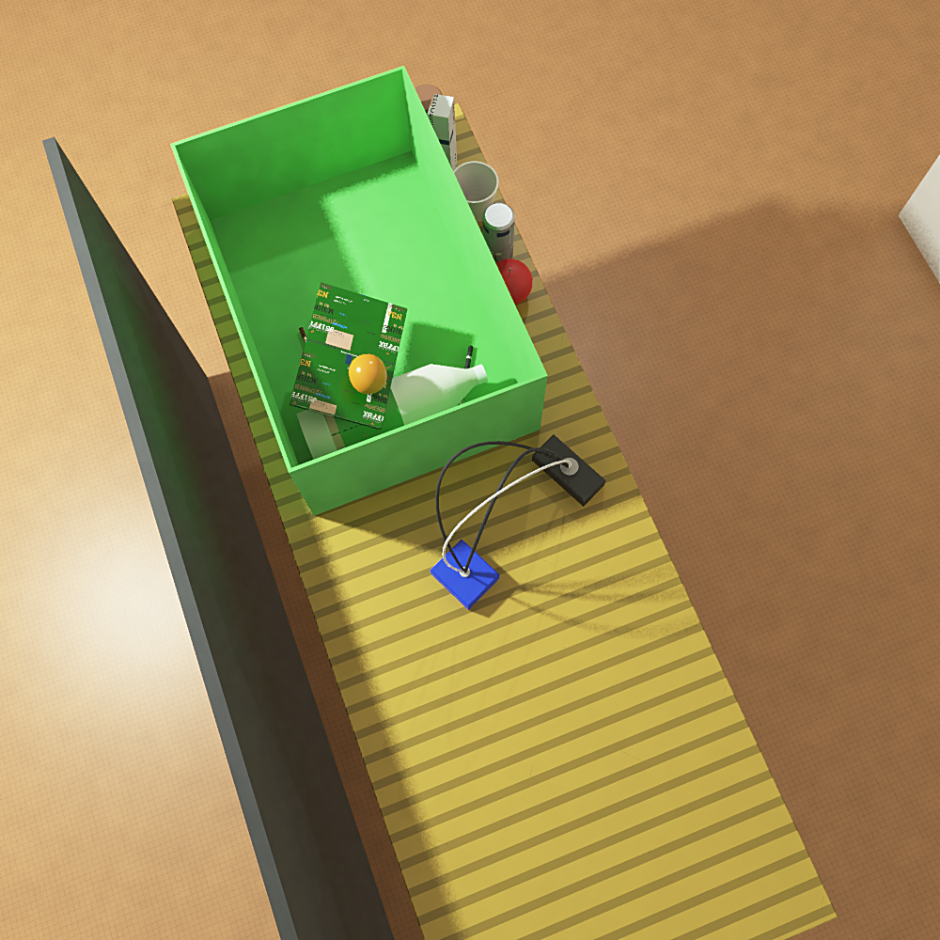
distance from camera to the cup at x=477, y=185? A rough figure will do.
1.8 m
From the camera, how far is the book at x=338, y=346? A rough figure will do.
1.6 m
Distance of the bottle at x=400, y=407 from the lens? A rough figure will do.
1.6 m
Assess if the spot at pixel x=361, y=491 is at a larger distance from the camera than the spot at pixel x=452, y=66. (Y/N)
N
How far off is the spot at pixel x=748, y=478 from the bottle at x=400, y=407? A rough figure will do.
1.1 m
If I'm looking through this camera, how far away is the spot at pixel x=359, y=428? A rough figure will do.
1.6 m
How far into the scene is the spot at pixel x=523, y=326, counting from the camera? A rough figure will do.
1.5 m
